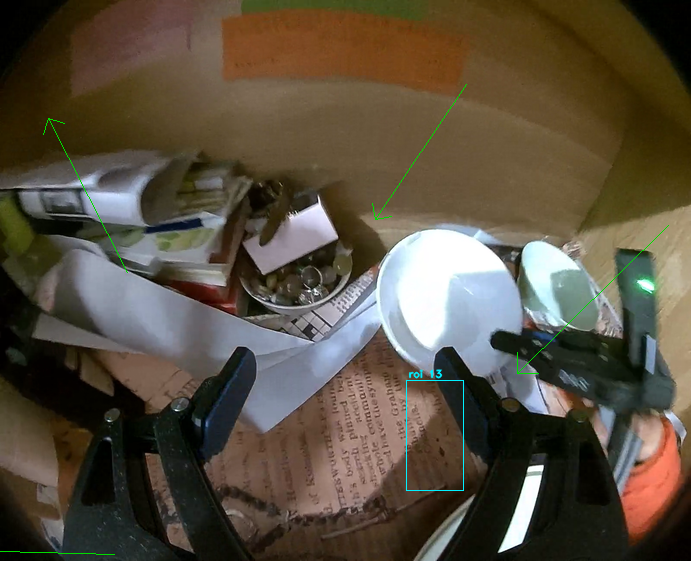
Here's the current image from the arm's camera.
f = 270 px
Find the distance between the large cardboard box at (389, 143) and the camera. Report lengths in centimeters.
22.4

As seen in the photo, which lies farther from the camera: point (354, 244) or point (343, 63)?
point (354, 244)

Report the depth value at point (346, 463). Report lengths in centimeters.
16.8

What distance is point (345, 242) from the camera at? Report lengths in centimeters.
25.4

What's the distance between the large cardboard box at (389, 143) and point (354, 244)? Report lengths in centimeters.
12.7

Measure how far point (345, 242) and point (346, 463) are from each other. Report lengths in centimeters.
19.7

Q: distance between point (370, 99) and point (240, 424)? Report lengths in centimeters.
28.8

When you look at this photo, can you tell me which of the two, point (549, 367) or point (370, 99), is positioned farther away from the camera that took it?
point (370, 99)

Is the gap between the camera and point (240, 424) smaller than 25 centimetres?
yes

